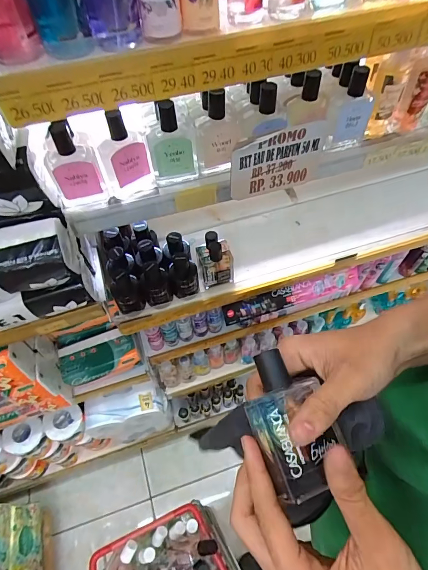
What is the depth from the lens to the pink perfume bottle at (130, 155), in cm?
44.2
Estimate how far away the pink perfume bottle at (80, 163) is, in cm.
42.5
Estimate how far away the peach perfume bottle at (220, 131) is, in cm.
45.8
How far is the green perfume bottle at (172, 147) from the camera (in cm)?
44.7
